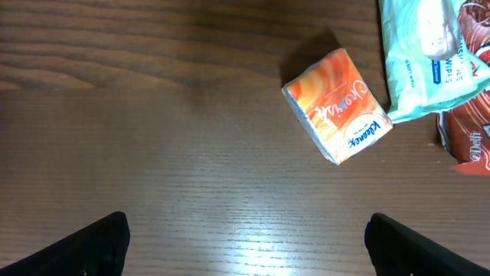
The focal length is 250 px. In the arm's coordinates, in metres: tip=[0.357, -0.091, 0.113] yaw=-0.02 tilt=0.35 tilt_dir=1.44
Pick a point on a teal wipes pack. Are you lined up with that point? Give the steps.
Teal wipes pack: at (432, 84)
Where the gripper would land: (240, 162)
Gap right in the image ≈ 0.140 m
Gap up in the image ≈ 0.065 m
Image right, in the arm's axes = (cos(yaw), sin(yaw)) = (cos(-0.02), sin(-0.02)) = (1.000, -0.020)
Image up, in the arm's axes = (-sin(yaw), cos(yaw)) = (0.020, 1.000)
Move = gap right · image right + gap up · image up = 0.140 · (1.000, -0.020) + 0.065 · (0.020, 1.000) = (0.141, 0.062) m
New position = tip + move = (0.357, -0.091) + (0.141, 0.062) = (0.498, -0.029) m
Length of the move = √(0.141² + 0.062²) = 0.154 m
Lined up (within 0.02 m)? 0.154 ≥ 0.02, so no
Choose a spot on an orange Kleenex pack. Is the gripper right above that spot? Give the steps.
Orange Kleenex pack: at (344, 119)
Where the gripper would land: (240, 162)
Gap right in the image ≈ 0.076 m
Gap up in the image ≈ 0.039 m
Image right, in the arm's axes = (cos(yaw), sin(yaw)) = (cos(-0.02), sin(-0.02)) = (1.000, -0.020)
Image up, in the arm's axes = (-sin(yaw), cos(yaw)) = (0.020, 1.000)
Move = gap right · image right + gap up · image up = 0.076 · (1.000, -0.020) + 0.039 · (0.020, 1.000) = (0.077, 0.037) m
New position = tip + move = (0.357, -0.091) + (0.077, 0.037) = (0.434, -0.054) m
Length of the move = √(0.077² + 0.037²) = 0.085 m
Lined up (within 0.02 m)? 0.085 ≥ 0.02, so no
